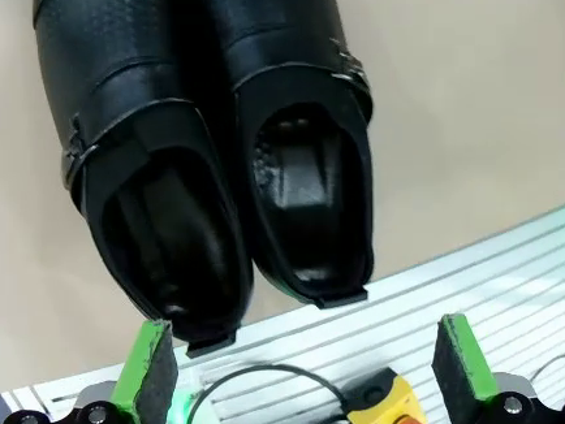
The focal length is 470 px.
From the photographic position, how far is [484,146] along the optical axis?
0.332m

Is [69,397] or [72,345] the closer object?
[72,345]

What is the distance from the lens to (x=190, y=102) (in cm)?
19.2

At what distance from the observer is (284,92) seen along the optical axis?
192 millimetres

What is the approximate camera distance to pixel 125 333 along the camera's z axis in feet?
1.016

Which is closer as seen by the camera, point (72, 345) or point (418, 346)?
point (72, 345)

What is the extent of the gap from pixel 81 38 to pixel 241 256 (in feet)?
0.425

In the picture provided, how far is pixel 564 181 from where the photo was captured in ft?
1.190

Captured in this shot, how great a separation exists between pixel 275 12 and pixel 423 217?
7.74 inches

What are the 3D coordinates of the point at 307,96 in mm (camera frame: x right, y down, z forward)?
(10, -48, 194)

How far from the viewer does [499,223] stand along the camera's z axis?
0.356 m

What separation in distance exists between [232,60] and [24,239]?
18.5 centimetres

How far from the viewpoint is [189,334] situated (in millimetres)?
215

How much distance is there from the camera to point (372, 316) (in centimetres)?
52.2

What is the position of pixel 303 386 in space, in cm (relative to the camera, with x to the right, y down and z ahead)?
(2.3, 20.4, 52.5)

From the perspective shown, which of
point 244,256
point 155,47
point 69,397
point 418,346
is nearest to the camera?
point 155,47

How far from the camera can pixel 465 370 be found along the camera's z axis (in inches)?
4.18

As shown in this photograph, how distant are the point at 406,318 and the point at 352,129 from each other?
1.235 ft

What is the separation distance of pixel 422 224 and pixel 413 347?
271mm

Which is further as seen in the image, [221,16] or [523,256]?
[523,256]

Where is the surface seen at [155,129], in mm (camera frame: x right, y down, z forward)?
(-52, -34, 187)

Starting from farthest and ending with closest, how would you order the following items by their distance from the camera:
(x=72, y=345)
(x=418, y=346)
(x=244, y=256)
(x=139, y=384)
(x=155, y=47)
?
(x=418, y=346), (x=72, y=345), (x=244, y=256), (x=155, y=47), (x=139, y=384)

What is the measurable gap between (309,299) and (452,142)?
0.172m
